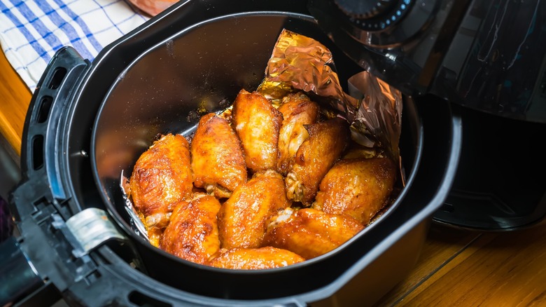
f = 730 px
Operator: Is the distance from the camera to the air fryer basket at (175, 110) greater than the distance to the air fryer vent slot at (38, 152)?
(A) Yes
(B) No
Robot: (A)
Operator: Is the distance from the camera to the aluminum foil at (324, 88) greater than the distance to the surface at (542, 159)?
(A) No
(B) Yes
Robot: (B)
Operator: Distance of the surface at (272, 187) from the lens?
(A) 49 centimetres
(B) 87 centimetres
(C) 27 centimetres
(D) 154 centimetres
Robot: (A)
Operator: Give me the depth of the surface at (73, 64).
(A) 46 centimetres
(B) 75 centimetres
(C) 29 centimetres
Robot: (A)
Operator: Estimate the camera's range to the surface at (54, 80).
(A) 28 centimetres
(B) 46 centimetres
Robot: (B)
